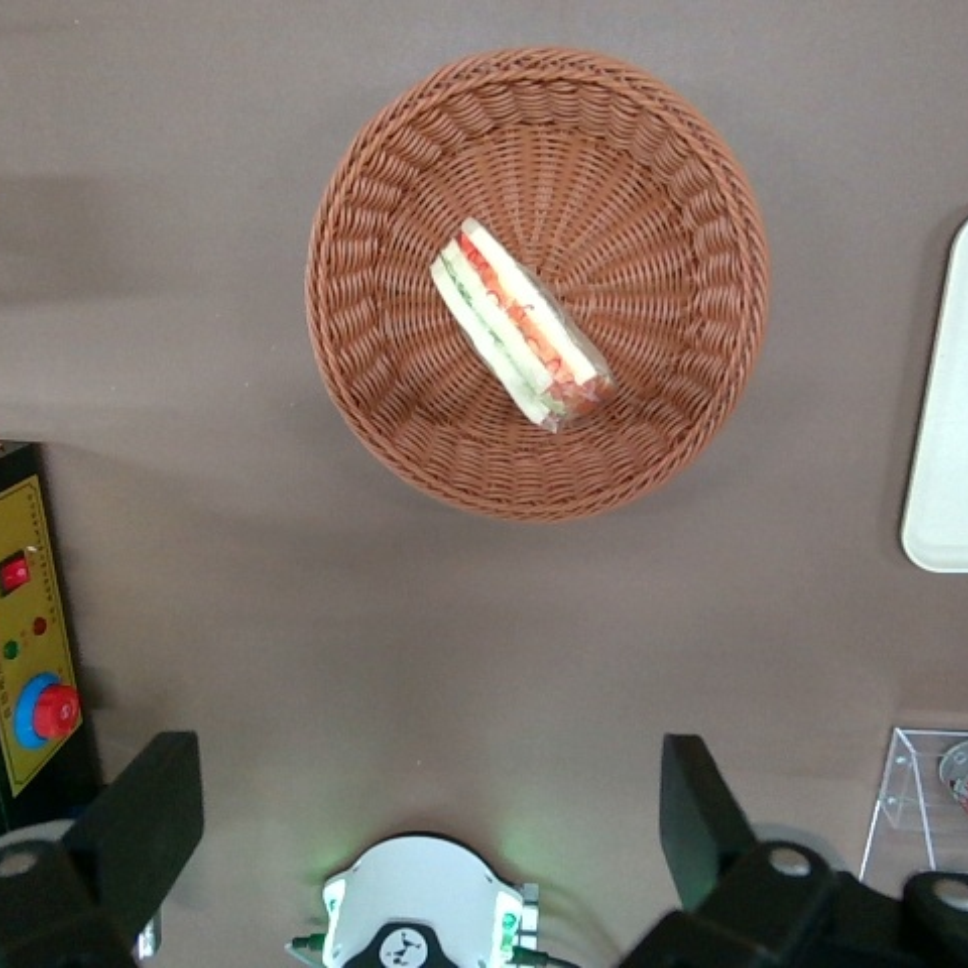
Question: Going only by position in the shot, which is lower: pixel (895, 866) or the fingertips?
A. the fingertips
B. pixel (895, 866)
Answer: B.

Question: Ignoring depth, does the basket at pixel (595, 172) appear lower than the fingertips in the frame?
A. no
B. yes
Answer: A.

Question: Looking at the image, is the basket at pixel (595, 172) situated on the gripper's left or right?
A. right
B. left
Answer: A.

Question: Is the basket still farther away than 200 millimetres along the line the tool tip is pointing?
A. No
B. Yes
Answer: B.

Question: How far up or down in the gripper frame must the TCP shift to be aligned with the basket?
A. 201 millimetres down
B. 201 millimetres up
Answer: B.

